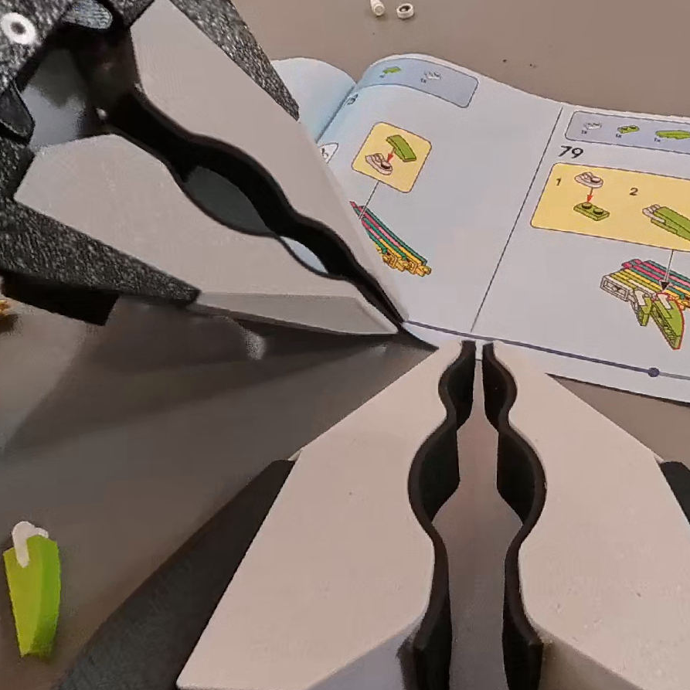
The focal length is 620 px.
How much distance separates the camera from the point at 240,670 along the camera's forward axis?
0.068 meters

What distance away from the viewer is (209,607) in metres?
0.076

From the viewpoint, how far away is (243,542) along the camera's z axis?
0.085 m

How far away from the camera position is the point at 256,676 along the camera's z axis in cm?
6.7

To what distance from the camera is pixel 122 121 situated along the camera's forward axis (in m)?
0.179

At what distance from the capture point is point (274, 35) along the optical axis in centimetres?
34.1
